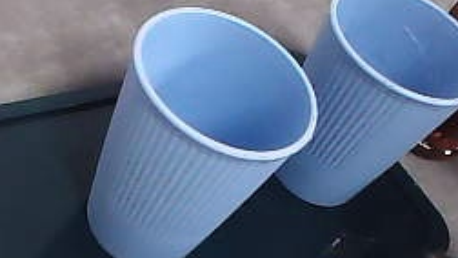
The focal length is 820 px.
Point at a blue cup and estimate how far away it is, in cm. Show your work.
Location: (217, 102)
Endpoints: (88, 212), (272, 39)
Span in pixels = √((272 − 88)² + (212 − 39)²) = 253 px
Real span ≈ 11.9 cm
Depth = focal length × real span / span in pixels = 820 × 11.9 / 253 = 38.6 cm
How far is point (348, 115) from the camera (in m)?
0.408
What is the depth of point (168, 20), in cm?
35.6
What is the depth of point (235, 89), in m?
0.386
